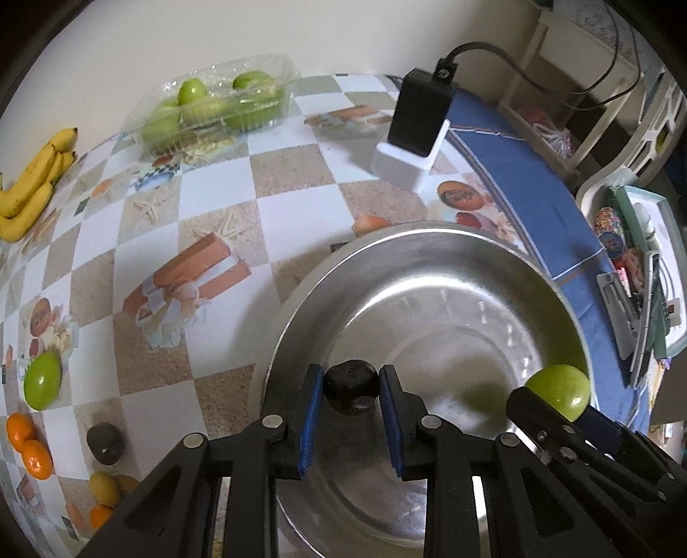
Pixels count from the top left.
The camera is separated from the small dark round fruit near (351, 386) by 114 mm.
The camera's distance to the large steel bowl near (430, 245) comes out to 160 mm.
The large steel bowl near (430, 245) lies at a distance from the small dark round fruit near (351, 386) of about 101 mm.
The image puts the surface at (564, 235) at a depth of 223 mm.
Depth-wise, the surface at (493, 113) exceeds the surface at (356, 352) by 171 mm.
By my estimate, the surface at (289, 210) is 183 mm from the camera.
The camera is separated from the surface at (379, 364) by 151 mm.
